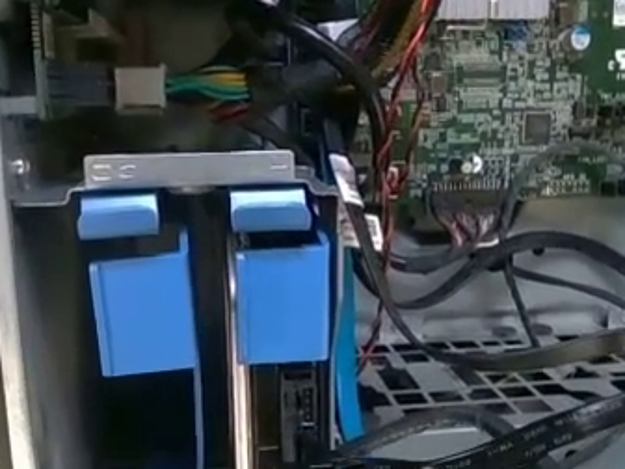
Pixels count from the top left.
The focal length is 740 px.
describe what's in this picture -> it's the inside of a computer case, with two blue plastic drive caddies on the left and a green circuit board and lots of cables on the right.
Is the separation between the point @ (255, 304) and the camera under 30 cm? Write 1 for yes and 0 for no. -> 1
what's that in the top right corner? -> a green circuit board
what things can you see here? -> blue plastic caddies, cables, a green circuit board, metal bracket
